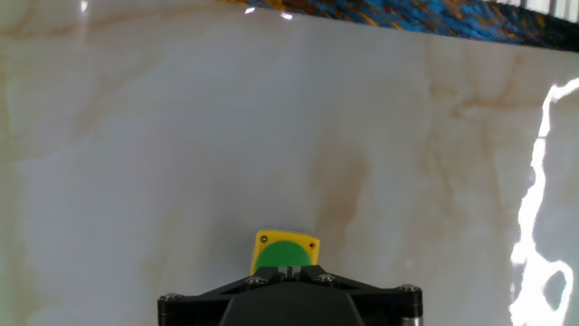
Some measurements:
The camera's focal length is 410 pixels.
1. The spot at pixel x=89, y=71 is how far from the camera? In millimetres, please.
That's 496mm.
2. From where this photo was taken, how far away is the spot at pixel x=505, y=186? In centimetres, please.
That's 51.0cm.
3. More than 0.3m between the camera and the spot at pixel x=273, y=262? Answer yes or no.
yes
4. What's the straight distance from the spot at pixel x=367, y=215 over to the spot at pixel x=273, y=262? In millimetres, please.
Roughly 166mm.
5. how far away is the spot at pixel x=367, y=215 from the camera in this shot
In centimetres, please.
The camera is 50.0cm from the spot at pixel x=367, y=215.
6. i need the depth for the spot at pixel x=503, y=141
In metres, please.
Its depth is about 0.513m.
